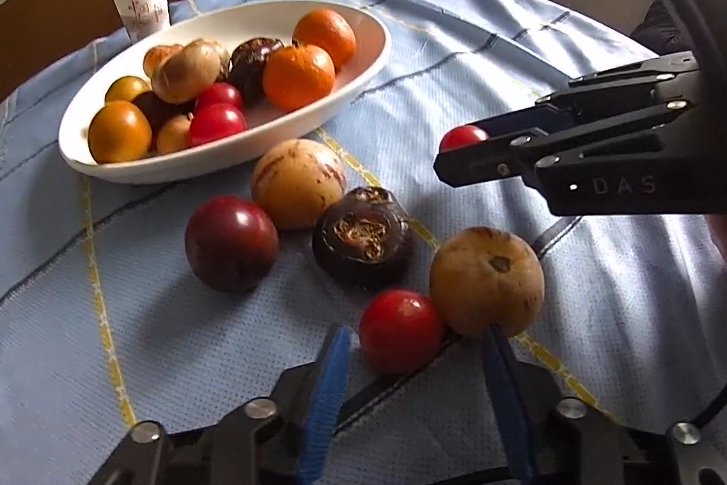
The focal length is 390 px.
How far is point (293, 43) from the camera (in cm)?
21.0
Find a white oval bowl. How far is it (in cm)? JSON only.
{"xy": [355, 84], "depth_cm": 20.1}
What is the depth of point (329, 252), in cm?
15.4
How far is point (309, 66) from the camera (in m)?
0.21
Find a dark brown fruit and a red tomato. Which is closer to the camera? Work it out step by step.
Dark brown fruit: at (364, 235), depth: about 15.7 cm
Red tomato: at (399, 329), depth: about 12.7 cm
Comparison: 12.7 < 15.7
Closer: red tomato
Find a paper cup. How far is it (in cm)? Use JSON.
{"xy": [141, 6], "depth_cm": 30.5}
